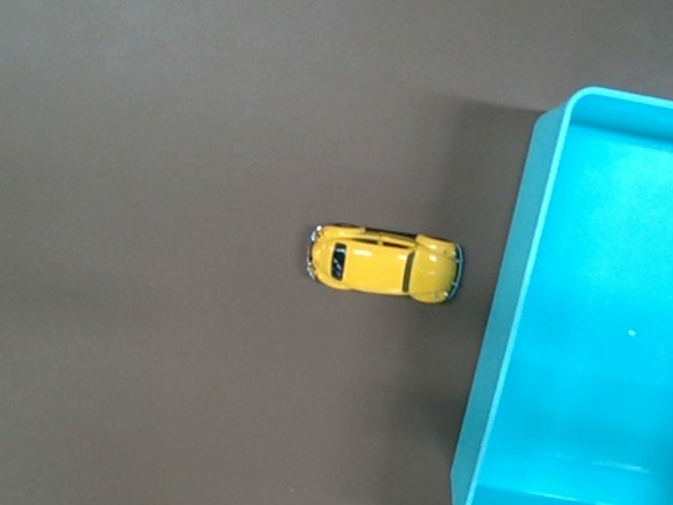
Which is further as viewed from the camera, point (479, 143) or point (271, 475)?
point (271, 475)

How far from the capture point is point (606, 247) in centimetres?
44.9

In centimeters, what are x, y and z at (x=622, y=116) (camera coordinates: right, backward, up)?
(17.2, -37.2, 8.2)

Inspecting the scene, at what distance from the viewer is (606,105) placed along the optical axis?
348mm

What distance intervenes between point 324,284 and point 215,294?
83mm

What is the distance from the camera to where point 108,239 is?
18.53 inches

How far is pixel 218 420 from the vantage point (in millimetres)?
495

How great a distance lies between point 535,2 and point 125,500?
0.50m

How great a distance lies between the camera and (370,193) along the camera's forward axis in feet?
1.49

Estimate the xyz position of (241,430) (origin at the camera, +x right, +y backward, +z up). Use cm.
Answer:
(-7.7, -49.5, -14.4)

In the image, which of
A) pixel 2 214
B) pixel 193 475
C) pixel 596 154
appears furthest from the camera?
pixel 193 475

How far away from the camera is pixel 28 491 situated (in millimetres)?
519

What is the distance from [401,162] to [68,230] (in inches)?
9.90

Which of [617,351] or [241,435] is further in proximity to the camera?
[241,435]

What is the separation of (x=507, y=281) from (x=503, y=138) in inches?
4.09

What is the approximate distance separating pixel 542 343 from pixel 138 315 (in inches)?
12.26

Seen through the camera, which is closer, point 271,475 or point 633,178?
point 633,178

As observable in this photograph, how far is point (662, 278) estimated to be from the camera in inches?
17.74

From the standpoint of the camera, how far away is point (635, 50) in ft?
1.38

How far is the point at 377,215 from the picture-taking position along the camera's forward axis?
45.6cm

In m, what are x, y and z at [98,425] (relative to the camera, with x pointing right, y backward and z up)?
(-0.194, -0.502, -0.141)

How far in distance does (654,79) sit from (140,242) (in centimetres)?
38.3

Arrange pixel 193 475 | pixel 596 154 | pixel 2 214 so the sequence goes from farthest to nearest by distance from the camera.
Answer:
pixel 193 475 > pixel 2 214 > pixel 596 154
